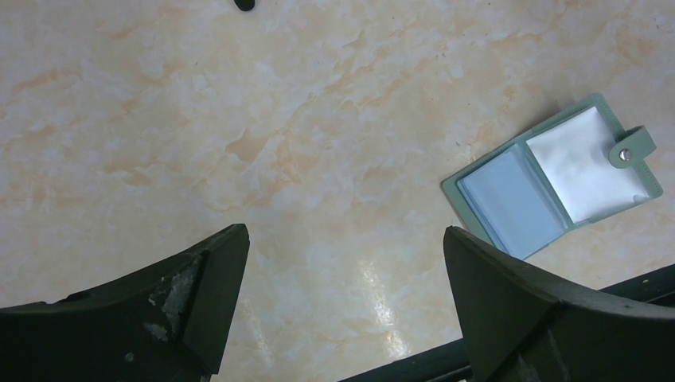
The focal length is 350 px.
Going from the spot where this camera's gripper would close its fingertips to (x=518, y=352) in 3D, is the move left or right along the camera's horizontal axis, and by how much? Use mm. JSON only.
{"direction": "right", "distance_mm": 44}

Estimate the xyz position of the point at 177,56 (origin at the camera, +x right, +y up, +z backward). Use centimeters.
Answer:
(-16.3, 13.4, -33.8)

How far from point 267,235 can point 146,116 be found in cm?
16.7

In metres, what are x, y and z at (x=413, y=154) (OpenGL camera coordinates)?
(0.068, 0.035, -0.332)

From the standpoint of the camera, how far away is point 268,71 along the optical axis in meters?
0.34

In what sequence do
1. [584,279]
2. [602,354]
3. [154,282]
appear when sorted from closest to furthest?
1. [602,354]
2. [154,282]
3. [584,279]

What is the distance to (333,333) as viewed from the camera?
1.078ft

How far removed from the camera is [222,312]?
0.12 metres

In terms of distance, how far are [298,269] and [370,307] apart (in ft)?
0.26

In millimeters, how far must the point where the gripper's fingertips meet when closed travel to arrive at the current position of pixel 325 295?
198

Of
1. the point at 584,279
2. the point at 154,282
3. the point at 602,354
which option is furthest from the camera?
the point at 584,279

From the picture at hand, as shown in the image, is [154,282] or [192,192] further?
[192,192]

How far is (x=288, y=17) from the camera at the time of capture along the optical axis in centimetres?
33.7

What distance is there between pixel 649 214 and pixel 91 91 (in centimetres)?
55.9

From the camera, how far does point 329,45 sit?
0.34 m

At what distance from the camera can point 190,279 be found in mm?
96

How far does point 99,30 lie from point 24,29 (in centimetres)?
7.5

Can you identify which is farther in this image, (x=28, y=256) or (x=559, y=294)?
(x=28, y=256)

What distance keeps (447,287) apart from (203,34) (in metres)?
0.34

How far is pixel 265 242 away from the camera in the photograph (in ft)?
1.09

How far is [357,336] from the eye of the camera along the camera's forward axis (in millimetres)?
328

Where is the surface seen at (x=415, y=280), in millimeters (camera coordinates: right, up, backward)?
(70, -86, -329)

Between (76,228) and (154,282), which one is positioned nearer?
(154,282)

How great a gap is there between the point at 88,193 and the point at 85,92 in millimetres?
101

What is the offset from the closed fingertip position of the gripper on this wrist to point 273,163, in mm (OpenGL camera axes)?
(-67, 46, -184)

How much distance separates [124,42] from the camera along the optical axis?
1.111ft

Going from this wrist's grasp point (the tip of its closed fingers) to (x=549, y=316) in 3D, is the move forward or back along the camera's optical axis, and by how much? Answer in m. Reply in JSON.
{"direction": "back", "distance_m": 0.077}
